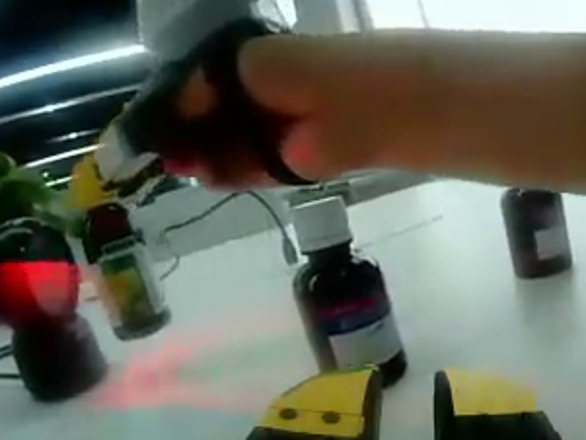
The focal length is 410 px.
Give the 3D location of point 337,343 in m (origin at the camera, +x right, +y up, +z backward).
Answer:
(0.020, -0.060, -0.193)

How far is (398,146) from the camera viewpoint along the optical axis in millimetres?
147

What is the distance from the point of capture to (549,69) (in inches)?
4.30

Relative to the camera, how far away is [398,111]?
0.139 meters

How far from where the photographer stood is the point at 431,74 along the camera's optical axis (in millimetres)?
129

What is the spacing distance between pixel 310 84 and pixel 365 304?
0.341 feet

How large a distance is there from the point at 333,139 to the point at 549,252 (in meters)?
0.192

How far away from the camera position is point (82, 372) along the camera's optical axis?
0.318 meters

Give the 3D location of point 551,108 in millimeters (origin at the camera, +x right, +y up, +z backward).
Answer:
(83, 37, -111)

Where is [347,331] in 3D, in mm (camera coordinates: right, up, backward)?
(25, -53, -191)

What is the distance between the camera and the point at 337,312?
19.1cm

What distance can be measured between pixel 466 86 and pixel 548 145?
35 mm

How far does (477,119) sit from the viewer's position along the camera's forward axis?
12.5 centimetres

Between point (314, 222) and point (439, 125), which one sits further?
point (314, 222)

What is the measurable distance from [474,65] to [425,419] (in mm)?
148

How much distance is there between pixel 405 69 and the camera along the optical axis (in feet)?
0.434

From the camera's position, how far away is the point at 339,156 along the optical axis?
0.522 feet

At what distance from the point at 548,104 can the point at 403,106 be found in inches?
1.98

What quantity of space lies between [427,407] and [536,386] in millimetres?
52

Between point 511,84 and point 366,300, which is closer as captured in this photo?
point 511,84
